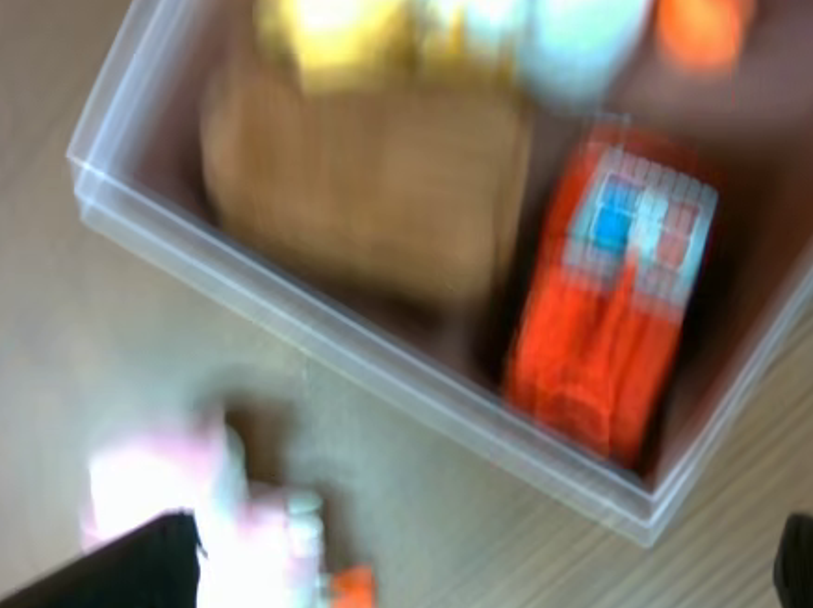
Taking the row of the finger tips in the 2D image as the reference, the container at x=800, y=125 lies above it.
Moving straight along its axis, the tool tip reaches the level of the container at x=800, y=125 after 18.1 centimetres.
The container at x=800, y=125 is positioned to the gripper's right.
